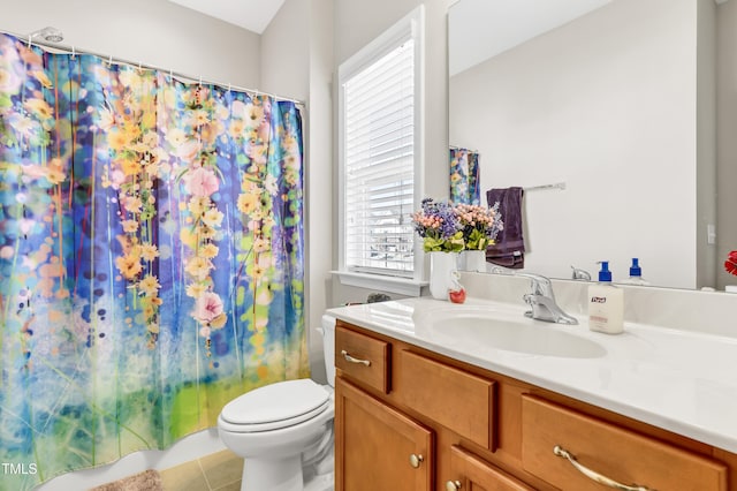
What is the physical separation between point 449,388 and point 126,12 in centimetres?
295

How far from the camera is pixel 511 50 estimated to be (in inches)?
49.0

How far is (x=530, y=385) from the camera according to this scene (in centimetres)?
61

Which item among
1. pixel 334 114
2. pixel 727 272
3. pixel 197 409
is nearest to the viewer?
pixel 727 272

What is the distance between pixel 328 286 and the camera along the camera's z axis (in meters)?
2.15

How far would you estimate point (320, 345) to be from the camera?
214 centimetres

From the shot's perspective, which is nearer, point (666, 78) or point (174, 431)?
point (666, 78)

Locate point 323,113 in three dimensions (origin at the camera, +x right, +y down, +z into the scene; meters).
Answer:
(-0.28, -0.81, 2.10)

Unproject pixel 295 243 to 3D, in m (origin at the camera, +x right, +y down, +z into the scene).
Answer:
(-0.44, -0.01, 2.04)

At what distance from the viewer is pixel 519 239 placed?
123 cm

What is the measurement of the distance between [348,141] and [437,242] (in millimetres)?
1003

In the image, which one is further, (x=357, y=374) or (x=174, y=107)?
(x=174, y=107)

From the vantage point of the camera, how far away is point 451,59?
4.64 ft

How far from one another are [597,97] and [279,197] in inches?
61.9

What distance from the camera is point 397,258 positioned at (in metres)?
1.69

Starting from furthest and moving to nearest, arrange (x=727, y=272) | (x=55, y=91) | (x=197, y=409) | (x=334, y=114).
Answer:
(x=334, y=114) > (x=197, y=409) > (x=55, y=91) > (x=727, y=272)

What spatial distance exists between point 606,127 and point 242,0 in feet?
8.15

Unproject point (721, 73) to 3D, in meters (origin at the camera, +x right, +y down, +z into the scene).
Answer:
(0.86, -0.42, 0.82)

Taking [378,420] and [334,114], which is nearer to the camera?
[378,420]

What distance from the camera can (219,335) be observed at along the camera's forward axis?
6.03 feet

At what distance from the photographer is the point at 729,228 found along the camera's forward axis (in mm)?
822

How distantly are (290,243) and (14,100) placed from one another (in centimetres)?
132

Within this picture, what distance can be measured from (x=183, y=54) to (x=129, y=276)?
5.72 ft
